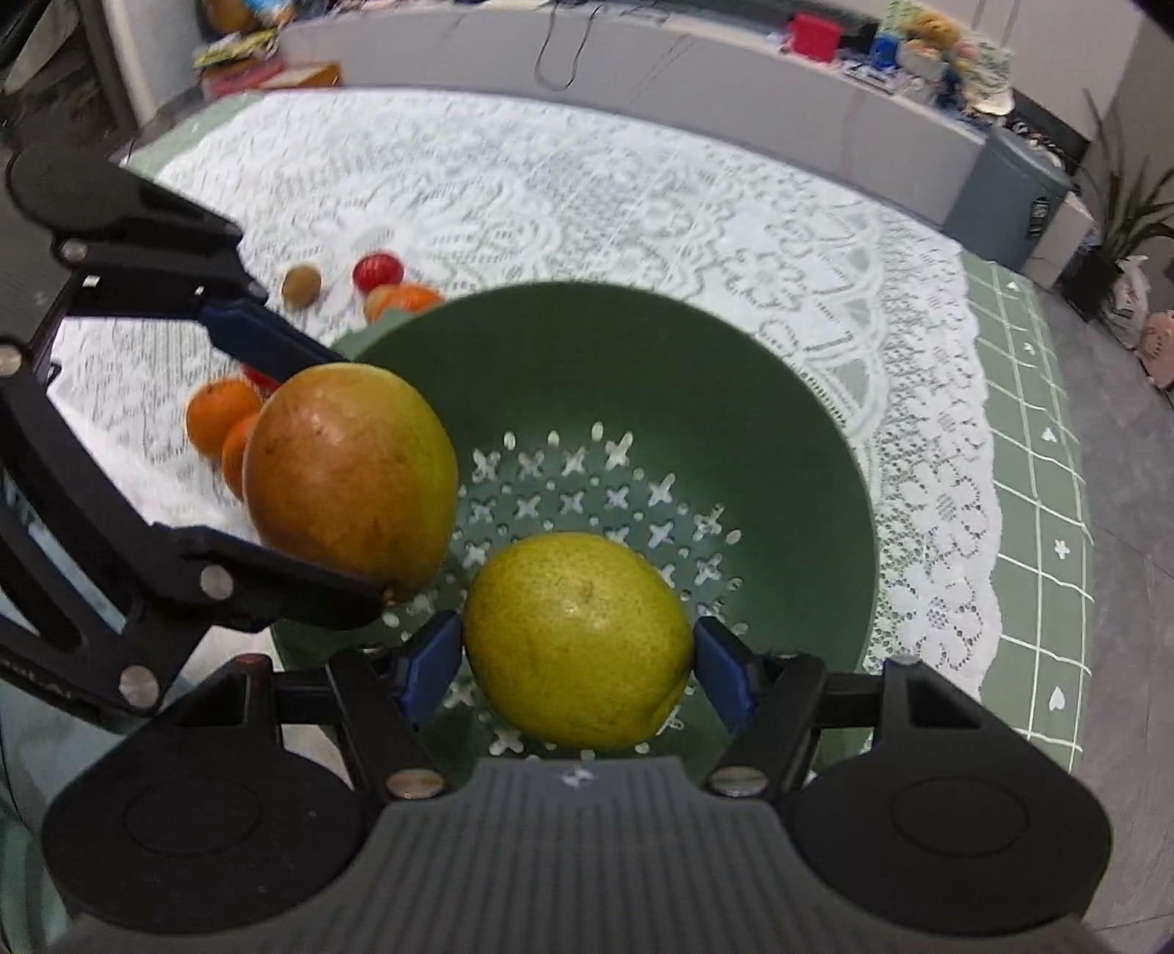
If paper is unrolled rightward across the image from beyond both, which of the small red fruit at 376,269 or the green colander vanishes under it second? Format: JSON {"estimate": "the green colander"}
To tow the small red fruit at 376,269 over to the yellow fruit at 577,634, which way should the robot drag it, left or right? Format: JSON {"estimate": "right"}
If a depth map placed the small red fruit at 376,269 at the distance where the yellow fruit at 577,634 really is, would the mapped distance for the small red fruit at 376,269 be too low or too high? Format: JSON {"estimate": "too low"}
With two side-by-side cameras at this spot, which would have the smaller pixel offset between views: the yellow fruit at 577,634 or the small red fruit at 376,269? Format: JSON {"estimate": "the small red fruit"}
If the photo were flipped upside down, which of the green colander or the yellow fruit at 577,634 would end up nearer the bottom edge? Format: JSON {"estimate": "the green colander"}
